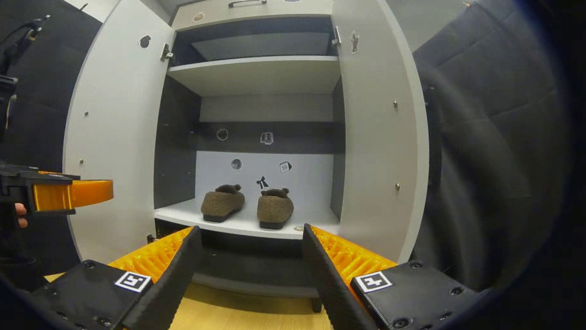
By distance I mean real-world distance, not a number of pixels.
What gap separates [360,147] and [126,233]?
0.530 meters

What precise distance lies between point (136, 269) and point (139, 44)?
540 millimetres

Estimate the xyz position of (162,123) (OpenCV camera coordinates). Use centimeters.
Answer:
(-35.8, -12.4, 47.7)

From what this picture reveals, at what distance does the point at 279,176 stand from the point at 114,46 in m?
0.660

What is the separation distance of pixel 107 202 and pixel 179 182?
306 mm

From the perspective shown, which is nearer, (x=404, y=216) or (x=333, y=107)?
(x=404, y=216)

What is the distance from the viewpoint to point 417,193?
0.573 feet

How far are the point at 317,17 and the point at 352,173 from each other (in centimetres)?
49.4

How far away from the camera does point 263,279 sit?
47.1cm

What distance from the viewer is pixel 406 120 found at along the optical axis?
0.192 m

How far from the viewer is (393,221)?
0.212 m

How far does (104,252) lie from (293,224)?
1.511 ft

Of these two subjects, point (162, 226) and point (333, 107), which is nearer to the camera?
point (162, 226)

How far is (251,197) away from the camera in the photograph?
71.8 centimetres

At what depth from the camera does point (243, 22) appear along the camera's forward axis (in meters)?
0.463

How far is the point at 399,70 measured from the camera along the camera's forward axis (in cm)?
18.8

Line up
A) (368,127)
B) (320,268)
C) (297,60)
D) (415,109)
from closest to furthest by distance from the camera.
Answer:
(320,268) → (415,109) → (368,127) → (297,60)

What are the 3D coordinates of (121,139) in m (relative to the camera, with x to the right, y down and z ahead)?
(-0.361, -0.053, 0.325)

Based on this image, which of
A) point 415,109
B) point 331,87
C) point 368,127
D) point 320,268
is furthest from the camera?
point 331,87

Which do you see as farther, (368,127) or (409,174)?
(368,127)

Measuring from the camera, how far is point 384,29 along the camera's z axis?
0.633 ft

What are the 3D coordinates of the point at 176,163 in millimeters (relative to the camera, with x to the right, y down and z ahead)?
(-358, 1, 565)

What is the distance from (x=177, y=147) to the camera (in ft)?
1.878
